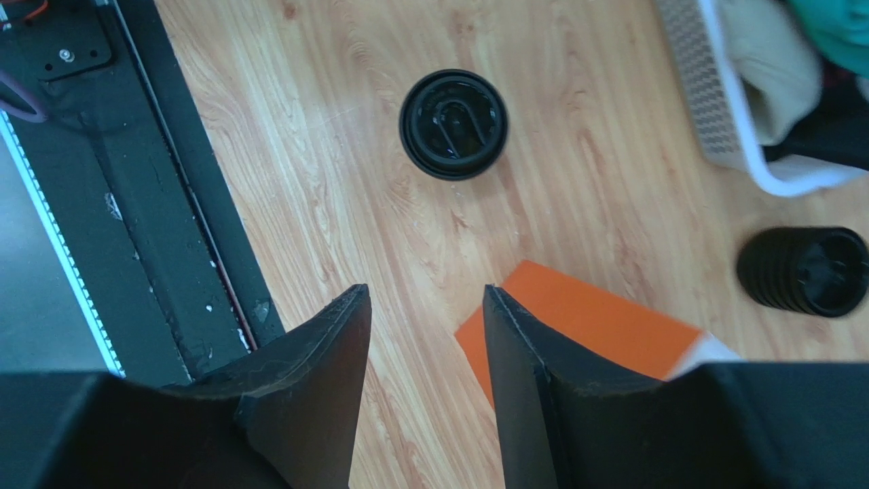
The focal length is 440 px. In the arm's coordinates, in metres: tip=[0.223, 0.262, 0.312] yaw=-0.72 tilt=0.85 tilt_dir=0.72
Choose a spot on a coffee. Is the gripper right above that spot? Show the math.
Coffee: pixel (454, 122)
Going straight down, the gripper lands at: (388, 246)
Gap right in the picture: about 0.049 m
Gap up in the picture: about 0.102 m
Picture right, in the arm's axes = (cos(yaw), sin(yaw)) = (cos(-0.72), sin(-0.72)) = (0.752, -0.659)
Picture up, in the arm's axes = (-sin(yaw), cos(yaw)) = (0.659, 0.752)
Move = gap right * picture right + gap up * picture up = 0.049 * (0.752, -0.659) + 0.102 * (0.659, 0.752) = (0.104, 0.044) m
Target = tip + move = (0.223, 0.262) + (0.104, 0.044) = (0.327, 0.306) m
Distance to move = sqrt(0.104^2 + 0.044^2) = 0.113 m
Lined up (within 0.02 m)? 0.113 >= 0.02, so no
